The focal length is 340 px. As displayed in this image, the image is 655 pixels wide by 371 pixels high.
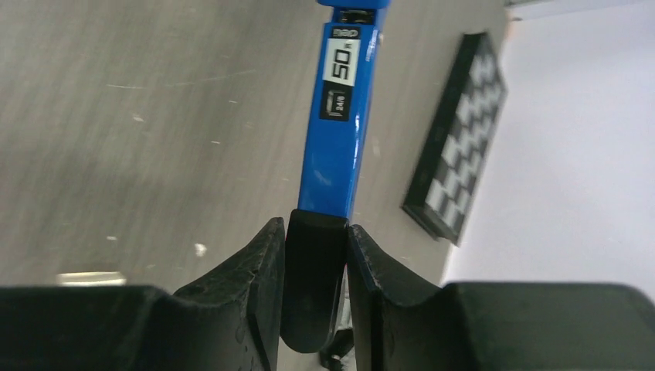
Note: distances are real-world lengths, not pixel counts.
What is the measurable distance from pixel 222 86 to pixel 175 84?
0.114 ft

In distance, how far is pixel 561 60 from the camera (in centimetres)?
63.9

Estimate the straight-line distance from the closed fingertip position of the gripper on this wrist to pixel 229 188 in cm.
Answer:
13.8

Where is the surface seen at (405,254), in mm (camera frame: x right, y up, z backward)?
(124, -99, -510)

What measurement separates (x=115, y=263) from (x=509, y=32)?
829 millimetres

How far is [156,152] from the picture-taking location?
0.726 feet

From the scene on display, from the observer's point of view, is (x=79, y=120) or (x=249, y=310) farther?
(x=79, y=120)

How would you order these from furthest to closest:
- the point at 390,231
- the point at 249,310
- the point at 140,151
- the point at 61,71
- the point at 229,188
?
the point at 390,231 → the point at 229,188 → the point at 140,151 → the point at 61,71 → the point at 249,310

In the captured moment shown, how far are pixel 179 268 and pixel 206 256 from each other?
0.072ft

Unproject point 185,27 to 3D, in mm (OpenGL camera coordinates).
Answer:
(-92, 109, -222)

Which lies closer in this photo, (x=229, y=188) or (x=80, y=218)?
(x=80, y=218)

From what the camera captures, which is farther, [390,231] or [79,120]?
[390,231]

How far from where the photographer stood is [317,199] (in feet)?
0.436

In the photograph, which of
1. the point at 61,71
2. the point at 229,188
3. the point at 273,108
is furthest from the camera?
the point at 273,108

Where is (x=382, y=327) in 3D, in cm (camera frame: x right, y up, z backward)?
(1.1, -2.5, -6.1)

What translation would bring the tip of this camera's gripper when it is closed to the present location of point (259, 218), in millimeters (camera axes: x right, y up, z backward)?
(-53, -7, -144)

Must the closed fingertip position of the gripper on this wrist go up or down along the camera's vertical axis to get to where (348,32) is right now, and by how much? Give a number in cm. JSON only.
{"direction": "up", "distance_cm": 7.8}

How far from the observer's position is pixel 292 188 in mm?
316

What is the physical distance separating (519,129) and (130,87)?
0.673 m

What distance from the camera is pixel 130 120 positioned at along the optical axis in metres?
0.207

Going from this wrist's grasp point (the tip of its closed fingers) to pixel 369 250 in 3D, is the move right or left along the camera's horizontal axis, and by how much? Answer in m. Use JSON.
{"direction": "right", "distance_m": 0.018}

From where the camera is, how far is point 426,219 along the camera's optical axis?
0.489 metres

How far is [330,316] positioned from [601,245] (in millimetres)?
589

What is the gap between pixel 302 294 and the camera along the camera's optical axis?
0.429 ft

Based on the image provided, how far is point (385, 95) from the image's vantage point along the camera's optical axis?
40.5cm

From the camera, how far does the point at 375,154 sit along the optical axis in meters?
0.408

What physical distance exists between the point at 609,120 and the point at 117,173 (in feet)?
2.367
